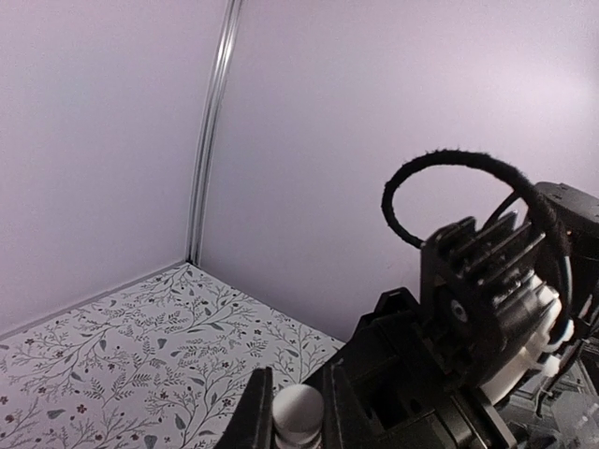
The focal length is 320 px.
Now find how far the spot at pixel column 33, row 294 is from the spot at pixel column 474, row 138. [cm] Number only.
92.9
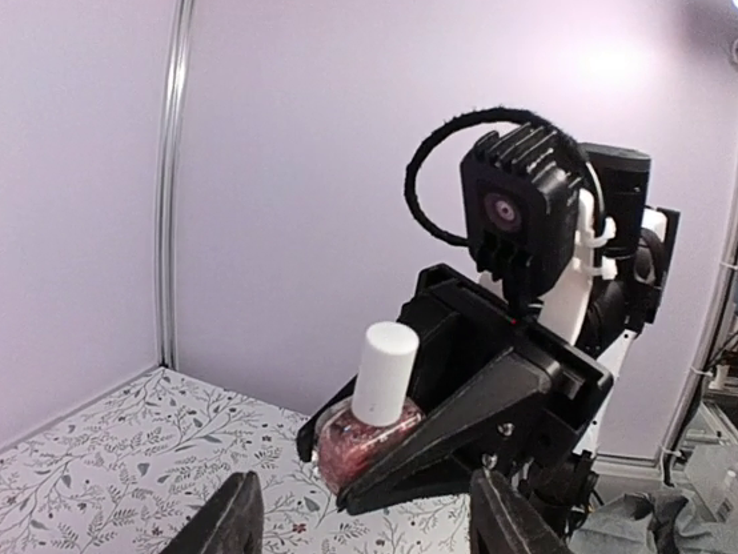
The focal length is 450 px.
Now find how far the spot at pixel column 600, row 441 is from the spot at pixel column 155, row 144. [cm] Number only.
100.3
